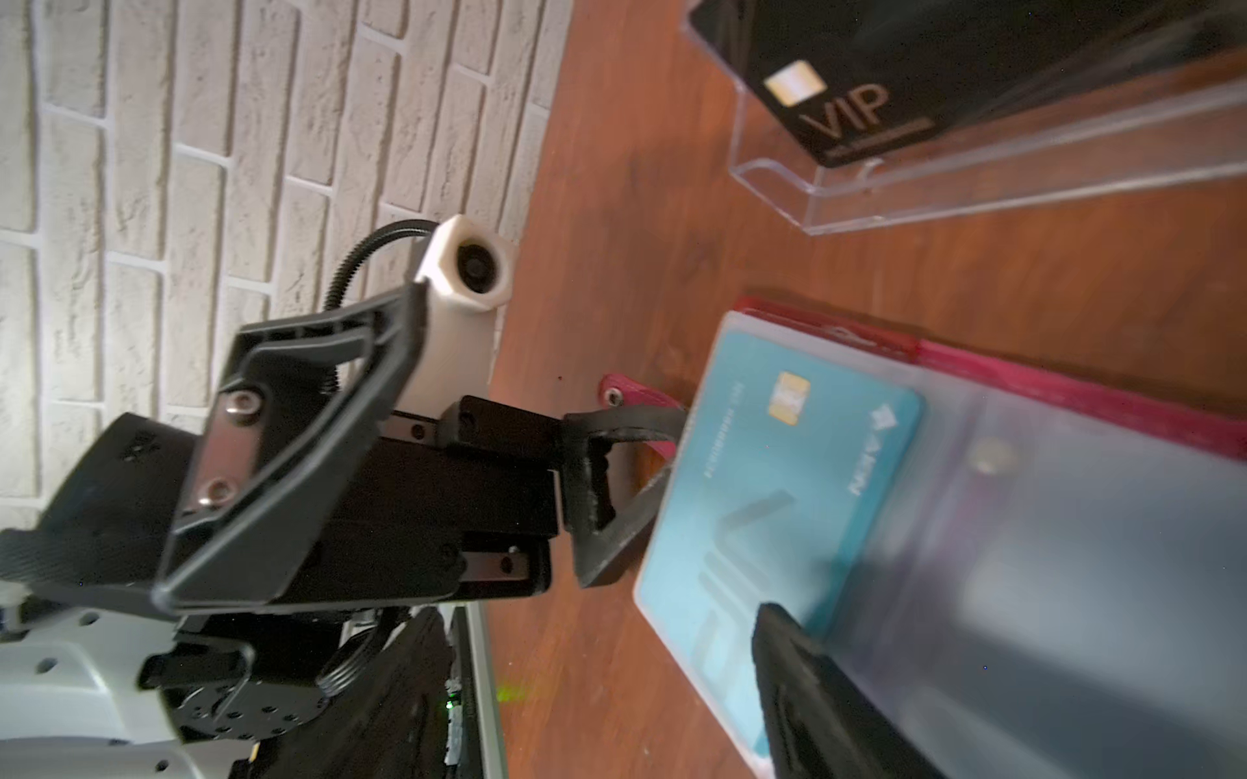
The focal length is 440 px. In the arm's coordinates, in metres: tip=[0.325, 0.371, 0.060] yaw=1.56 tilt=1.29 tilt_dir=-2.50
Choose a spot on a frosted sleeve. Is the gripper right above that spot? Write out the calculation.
Frosted sleeve: at (1079, 539)
Going straight down, the gripper lands at: (729, 621)
Error right in the picture ≈ 0.065 m
Error up in the picture ≈ 0.014 m
Picture right, in the arm's axes = (cos(yaw), sin(yaw)) = (cos(1.56), sin(1.56)) = (0.011, 1.000)
Picture up, in the arm's axes = (-sin(yaw), cos(yaw)) = (-1.000, 0.011)
Move = error right × picture right + error up × picture up = 0.065 × (0.011, 1.000) + 0.014 × (-1.000, 0.011) = (-0.013, 0.065) m
Goal = tip + move = (0.325, 0.371) + (-0.013, 0.065) = (0.312, 0.436) m
Distance to move = √((-0.013)² + 0.065²) = 0.066 m
Lined up (within 0.02 m)? 0.066 ≥ 0.02, so no
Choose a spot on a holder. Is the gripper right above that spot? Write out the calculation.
Holder: at (1079, 398)
Going straight down, the gripper lands at: (729, 621)
Error right in the picture ≈ 0.072 m
Error up in the picture ≈ 0.033 m
Picture right, in the arm's axes = (cos(yaw), sin(yaw)) = (cos(1.56), sin(1.56)) = (0.011, 1.000)
Picture up, in the arm's axes = (-sin(yaw), cos(yaw)) = (-1.000, 0.011)
Move = error right × picture right + error up × picture up = 0.072 × (0.011, 1.000) + 0.033 × (-1.000, 0.011) = (-0.032, 0.072) m
Goal = tip + move = (0.325, 0.371) + (-0.032, 0.072) = (0.293, 0.443) m
Distance to move = √((-0.032)² + 0.072²) = 0.079 m
Lined up (within 0.02 m)? 0.079 ≥ 0.02, so no
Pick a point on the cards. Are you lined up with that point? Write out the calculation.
Cards: at (776, 485)
Going straight down, the gripper lands at: (729, 621)
Error right in the picture ≈ 0.019 m
Error up in the picture ≈ 0.028 m
Picture right, in the arm's axes = (cos(yaw), sin(yaw)) = (cos(1.56), sin(1.56)) = (0.011, 1.000)
Picture up, in the arm's axes = (-sin(yaw), cos(yaw)) = (-1.000, 0.011)
Move = error right × picture right + error up × picture up = 0.019 × (0.011, 1.000) + 0.028 × (-1.000, 0.011) = (-0.028, 0.019) m
Goal = tip + move = (0.325, 0.371) + (-0.028, 0.019) = (0.297, 0.390) m
Distance to move = √((-0.028)² + 0.019²) = 0.034 m
Lined up (within 0.02 m)? 0.034 ≥ 0.02, so no
